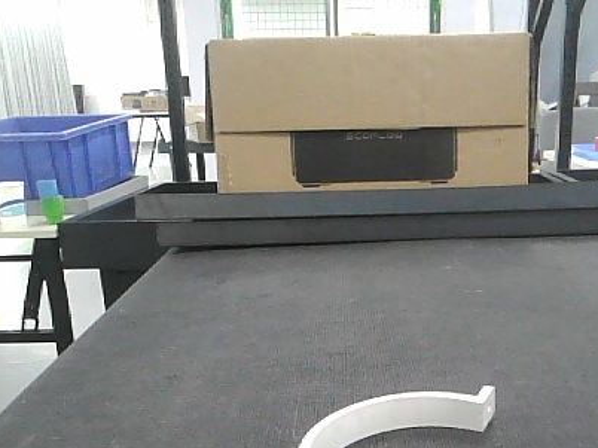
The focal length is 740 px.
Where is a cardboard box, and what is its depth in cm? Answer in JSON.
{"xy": [412, 110], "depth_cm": 107.4}
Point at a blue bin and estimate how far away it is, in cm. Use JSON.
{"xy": [79, 149], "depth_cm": 170.1}
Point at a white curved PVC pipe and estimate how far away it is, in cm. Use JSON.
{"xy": [406, 410], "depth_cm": 51.3}
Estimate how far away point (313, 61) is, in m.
1.056
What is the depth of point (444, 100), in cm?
107.0
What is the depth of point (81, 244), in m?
1.514
